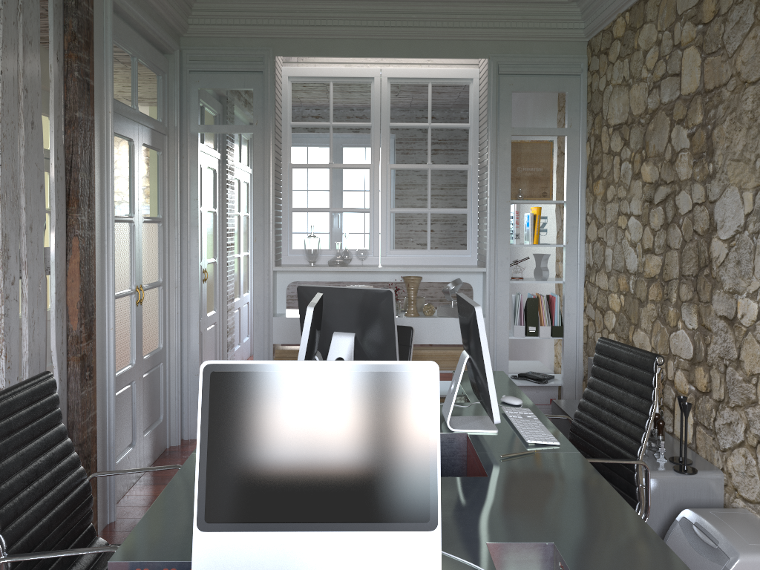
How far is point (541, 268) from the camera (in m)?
4.699
